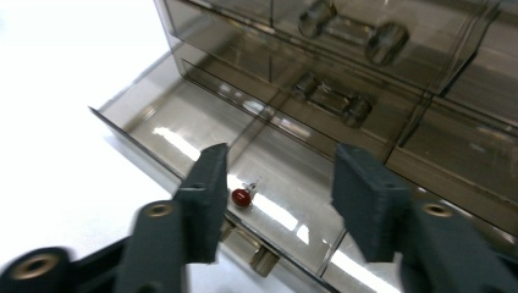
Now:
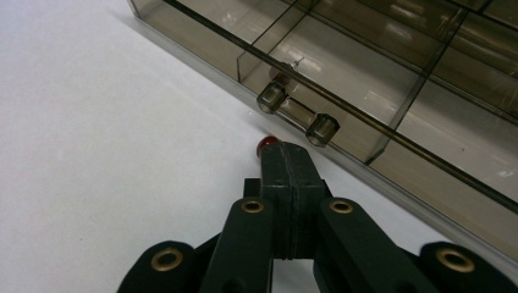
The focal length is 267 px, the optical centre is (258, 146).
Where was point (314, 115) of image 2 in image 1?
[257, 244]
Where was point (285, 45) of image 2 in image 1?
[246, 156]
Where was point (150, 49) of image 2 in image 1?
[128, 169]
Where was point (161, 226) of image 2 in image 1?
out of view
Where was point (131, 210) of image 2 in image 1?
out of view
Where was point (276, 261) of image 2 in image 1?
out of view
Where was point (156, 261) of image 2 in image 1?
on the gripper
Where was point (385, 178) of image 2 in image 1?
out of view
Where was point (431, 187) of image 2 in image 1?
out of view
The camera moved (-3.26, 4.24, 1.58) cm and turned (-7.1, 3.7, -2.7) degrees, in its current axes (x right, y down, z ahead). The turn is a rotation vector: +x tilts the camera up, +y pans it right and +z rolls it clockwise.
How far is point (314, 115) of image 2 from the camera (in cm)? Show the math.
In image 1: (257, 244)
Lens distortion: small
Corrected for the turn = (257, 244) rotated by (7.1, -3.7, 2.7) degrees = (236, 208)
Shift in y = 208 - 115 = 93 px
Pixels from centre = 208 - 146 = 62 px
Depth = (focal length * move down - pixels from centre * move ahead) / shift = (267 * 4.24 - 62 * 1.58) / 93 = (1132.08 - 97.96) / 93 = 1034.12 / 93 = 11.1 cm
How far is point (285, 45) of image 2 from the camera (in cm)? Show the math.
In image 1: (246, 156)
Lens distortion: small
Corrected for the turn = (246, 156) rotated by (7.1, -3.7, 2.7) degrees = (229, 122)
Shift in y = 122 - 45 = 77 px
Pixels from centre = 122 - 146 = -24 px
Depth = (focal length * move down - pixels from centre * move ahead) / shift = (267 * 4.24 - (-24) * 1.58) / 77 = (1132.08 - (-37.92)) / 77 = 1170 / 77 = 15.2 cm
